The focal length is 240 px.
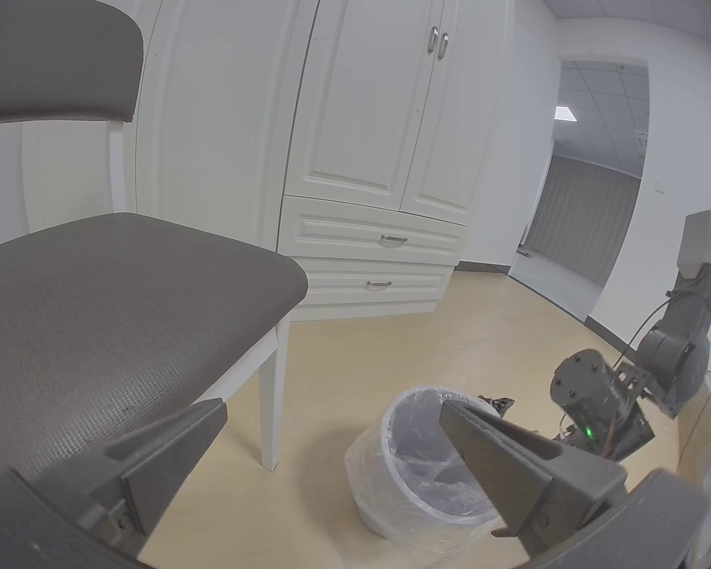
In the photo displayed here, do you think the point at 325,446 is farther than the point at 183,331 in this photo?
Yes

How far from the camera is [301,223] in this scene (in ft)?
2.209

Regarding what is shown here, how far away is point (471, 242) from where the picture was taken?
6.211ft

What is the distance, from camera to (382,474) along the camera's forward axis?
0.814 ft

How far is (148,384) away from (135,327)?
0.134ft

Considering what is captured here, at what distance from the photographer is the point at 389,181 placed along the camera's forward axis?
0.737 meters

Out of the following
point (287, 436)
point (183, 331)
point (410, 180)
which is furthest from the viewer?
point (410, 180)

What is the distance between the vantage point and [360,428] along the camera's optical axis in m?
0.534

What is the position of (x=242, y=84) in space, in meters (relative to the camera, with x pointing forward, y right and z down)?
(0.433, -0.263, -0.493)

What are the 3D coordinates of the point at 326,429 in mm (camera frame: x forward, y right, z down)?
(505, -63, 344)

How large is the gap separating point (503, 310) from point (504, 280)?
0.897 meters

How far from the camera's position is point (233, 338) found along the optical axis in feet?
0.404

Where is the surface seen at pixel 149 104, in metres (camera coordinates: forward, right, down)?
(0.352, -0.476, -0.438)

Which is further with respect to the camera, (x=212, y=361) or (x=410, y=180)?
(x=410, y=180)

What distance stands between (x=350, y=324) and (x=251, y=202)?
57.4cm

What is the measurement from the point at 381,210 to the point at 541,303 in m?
1.891

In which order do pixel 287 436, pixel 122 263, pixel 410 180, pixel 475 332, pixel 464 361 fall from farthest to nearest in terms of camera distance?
pixel 475 332 → pixel 464 361 → pixel 410 180 → pixel 287 436 → pixel 122 263

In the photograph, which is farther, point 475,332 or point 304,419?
point 475,332

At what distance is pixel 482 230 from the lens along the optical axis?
1.873m

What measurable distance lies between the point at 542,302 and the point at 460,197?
5.446ft

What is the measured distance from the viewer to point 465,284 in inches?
67.99

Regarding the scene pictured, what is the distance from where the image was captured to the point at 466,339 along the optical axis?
1024 millimetres

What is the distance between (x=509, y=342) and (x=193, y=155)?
4.803 feet
